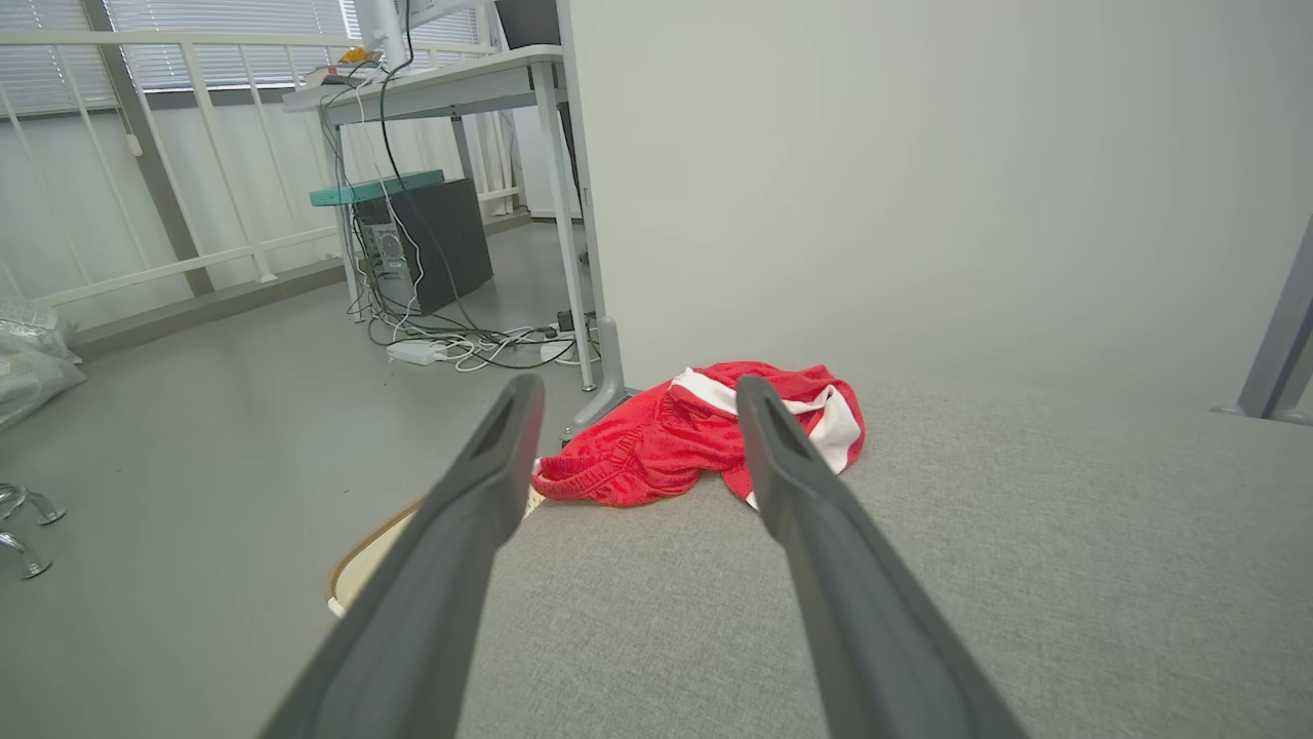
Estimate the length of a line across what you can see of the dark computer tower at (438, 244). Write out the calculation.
Physical size: about 45.3 cm
Edges: (368, 259), (484, 235)
Size in the image = sqrt((484 - 368)^2 + (259 - 235)^2) = 118 px
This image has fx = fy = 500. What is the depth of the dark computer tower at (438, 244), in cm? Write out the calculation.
Distance = focal length * physical size / size in the image = 500 * 45.3 / 118 = 191.9 cm
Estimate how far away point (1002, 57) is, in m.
0.568
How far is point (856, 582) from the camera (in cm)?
6.2
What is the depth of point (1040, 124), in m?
0.575
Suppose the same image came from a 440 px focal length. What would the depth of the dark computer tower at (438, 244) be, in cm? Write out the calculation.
Distance = focal length * physical size / size in the image = 440 * 45.3 / 118 = 168.9 cm
